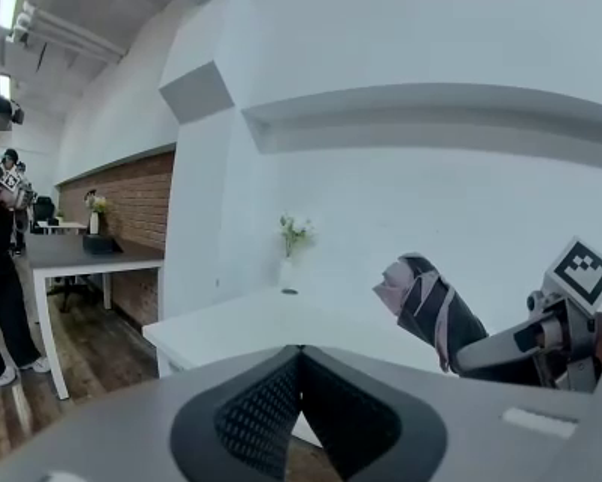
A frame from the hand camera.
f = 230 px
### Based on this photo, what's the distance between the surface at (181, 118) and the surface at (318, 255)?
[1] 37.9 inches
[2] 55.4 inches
[1] 37.9 inches

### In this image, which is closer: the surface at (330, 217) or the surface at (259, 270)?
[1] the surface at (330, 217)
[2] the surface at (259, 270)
[1] the surface at (330, 217)

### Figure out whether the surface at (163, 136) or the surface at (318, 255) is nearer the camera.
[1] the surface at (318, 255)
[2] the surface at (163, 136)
[1] the surface at (318, 255)

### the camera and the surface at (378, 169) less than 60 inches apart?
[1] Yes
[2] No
[1] Yes

